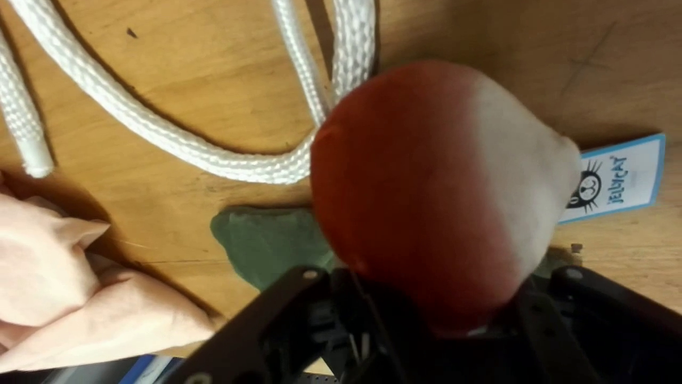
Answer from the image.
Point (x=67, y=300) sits 28 centimeters from the camera.
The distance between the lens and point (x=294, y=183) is 18 centimeters.
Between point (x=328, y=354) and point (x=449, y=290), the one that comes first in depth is point (x=449, y=290).
